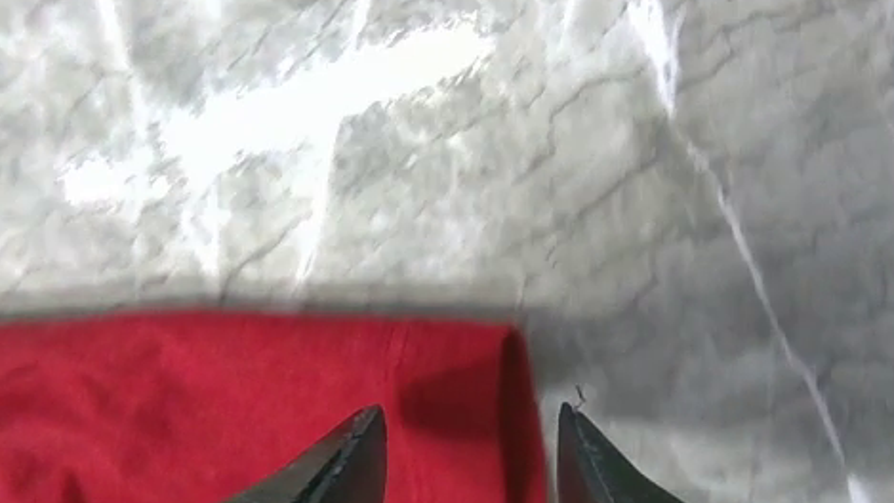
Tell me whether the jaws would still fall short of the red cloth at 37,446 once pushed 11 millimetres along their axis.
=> yes
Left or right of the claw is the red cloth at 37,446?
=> left
